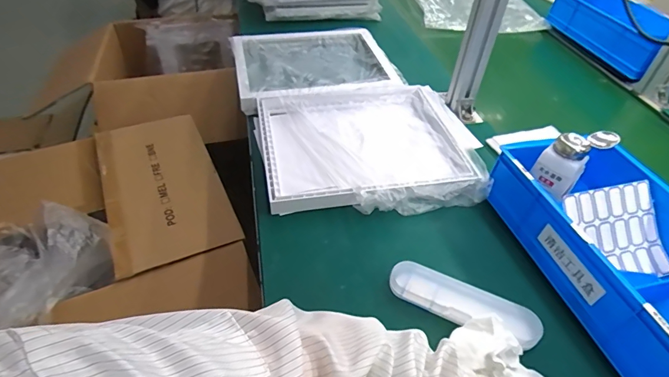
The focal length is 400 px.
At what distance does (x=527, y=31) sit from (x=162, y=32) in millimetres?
1165

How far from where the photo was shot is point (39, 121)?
1319 mm

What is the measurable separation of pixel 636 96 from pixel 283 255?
827 millimetres

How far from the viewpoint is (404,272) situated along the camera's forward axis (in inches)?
20.08

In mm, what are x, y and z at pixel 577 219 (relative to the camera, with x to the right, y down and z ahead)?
(309, 39, 511)

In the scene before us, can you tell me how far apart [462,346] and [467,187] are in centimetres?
24.2

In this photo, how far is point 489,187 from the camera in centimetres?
58.5

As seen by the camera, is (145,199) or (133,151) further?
(133,151)

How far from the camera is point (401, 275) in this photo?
0.510m

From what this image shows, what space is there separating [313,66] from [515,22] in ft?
1.974

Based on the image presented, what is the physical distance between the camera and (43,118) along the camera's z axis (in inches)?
51.43

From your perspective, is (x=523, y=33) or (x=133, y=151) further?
(x=523, y=33)

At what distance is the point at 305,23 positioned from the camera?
3.552 feet

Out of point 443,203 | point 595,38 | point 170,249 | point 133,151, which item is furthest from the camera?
point 595,38

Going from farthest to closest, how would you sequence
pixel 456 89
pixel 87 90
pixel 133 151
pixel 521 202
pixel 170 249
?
pixel 87 90
pixel 133 151
pixel 456 89
pixel 170 249
pixel 521 202

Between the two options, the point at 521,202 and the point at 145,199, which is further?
the point at 145,199

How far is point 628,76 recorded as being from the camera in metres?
0.885

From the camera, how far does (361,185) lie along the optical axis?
0.584m

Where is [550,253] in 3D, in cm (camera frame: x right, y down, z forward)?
(27.0, 8.1, 50.1)

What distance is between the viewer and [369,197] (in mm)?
561

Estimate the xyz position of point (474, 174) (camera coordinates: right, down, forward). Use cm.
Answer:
(21.4, -2.1, 61.4)

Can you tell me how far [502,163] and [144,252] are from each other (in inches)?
22.61

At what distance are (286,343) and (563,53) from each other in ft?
3.429
